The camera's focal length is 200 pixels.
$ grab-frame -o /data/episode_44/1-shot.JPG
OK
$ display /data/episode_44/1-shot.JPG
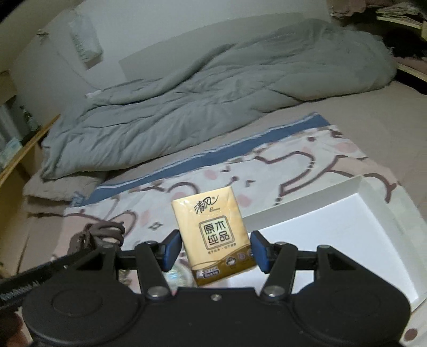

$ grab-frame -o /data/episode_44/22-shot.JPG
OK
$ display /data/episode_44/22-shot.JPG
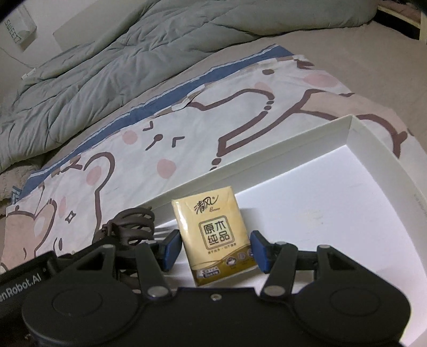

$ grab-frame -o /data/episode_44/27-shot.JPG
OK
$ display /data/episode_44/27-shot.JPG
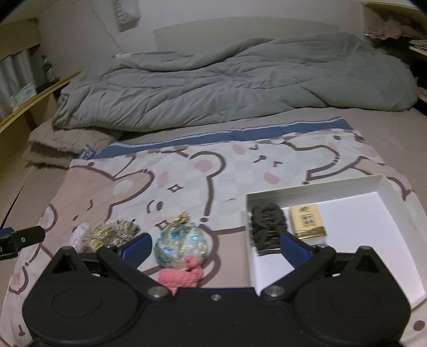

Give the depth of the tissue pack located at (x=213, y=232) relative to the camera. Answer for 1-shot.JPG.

Roughly 13.4 centimeters from the viewpoint.

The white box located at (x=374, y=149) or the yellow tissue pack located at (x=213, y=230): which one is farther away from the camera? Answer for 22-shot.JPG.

The white box, it's more distant.

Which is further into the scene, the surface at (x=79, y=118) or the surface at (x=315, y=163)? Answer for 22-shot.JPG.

It's the surface at (x=79, y=118).

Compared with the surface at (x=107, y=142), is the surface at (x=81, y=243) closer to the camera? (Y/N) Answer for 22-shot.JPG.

Y

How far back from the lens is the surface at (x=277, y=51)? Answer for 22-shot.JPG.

That's 39.6 centimeters.

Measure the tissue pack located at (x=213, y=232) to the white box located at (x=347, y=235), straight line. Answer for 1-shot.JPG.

Approximately 29.8 centimeters.

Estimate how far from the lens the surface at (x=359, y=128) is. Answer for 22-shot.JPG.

Somewhere near 18.2 centimeters.

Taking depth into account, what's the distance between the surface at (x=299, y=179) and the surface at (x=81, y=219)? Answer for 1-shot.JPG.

It comes to 67.8 centimeters.

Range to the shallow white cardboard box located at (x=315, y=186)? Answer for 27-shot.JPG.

The depth is 34.7 centimeters.

